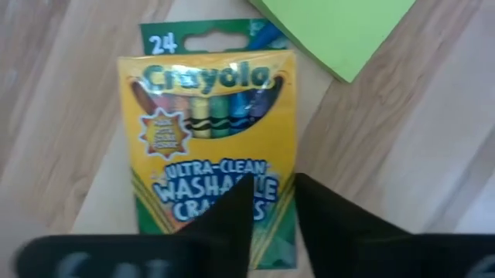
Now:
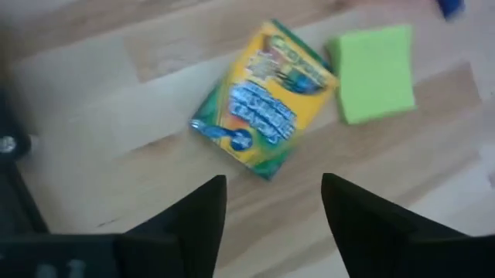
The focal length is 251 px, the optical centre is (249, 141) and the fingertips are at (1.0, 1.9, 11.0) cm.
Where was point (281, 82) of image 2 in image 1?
[207, 134]
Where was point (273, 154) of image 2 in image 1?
[274, 229]
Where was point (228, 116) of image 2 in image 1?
[182, 227]
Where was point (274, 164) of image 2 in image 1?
[282, 239]
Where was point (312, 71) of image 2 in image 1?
[236, 77]
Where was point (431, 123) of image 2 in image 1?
out of view
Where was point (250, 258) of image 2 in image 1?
out of view
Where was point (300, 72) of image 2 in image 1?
[224, 94]
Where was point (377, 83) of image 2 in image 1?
out of view
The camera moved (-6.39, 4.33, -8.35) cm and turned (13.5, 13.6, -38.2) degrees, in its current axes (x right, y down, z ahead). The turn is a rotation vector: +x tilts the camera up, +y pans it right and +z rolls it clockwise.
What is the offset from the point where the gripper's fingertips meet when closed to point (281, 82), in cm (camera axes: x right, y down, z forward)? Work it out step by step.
Match in image 1: (207, 134)
Lens distortion: small
With the camera's turn undone = (207, 134) rotated by (-13.5, -13.6, 38.2) degrees = (141, 144)
Parallax in x = 141 - 281 = -140 px
Pixels from centre = 141 - 249 = -108 px
Depth = (focal length * move right - pixels from centre * move ahead) / parallax = (251 * (-6.39) - (-108) * (-8.35)) / (-140) = (-1603.89 - 901.8) / (-140) = -2505.69 / (-140) = 17.9 cm
Right of the camera = (x - centre x) * depth / focal length = (281 - 249) * 17.9 / 251 = 2.3 cm
Down from the camera = (y - centre y) * depth / focal length = (82 - 141) * 17.9 / 251 = -4.2 cm
From the fingertips = (right, down, depth) - fingertips = (2.3, -4.2, 17.9) - (1.0, 1.9, 11.0) = (1.3, -6.1, 6.9) cm
Between the fingers? no
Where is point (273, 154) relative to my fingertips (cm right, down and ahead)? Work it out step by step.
Match in image 1: (274, 229)
Lens distortion: small
With the camera's turn undone = (274, 229) rotated by (-13.5, -13.6, 38.2) degrees = (127, 278)
Parallax in x = 127 - 273 = -146 px
Pixels from centre = 127 - 249 = -122 px
Depth = (focal length * move right - pixels from centre * move ahead) / parallax = (251 * (-6.39) - (-122) * (-8.35)) / (-146) = (-1603.89 - 1018.7) / (-146) = -2622.59 / (-146) = 18.0 cm
Right of the camera = (x - centre x) * depth / focal length = (273 - 249) * 18.0 / 251 = 1.7 cm
Down from the camera = (y - centre y) * depth / focal length = (154 - 141) * 18.0 / 251 = 0.9 cm
From the fingertips = (right, down, depth) - fingertips = (1.7, 0.9, 18.0) - (1.0, 1.9, 11.0) = (0.7, -1.0, 7.0) cm
Between the fingers? no
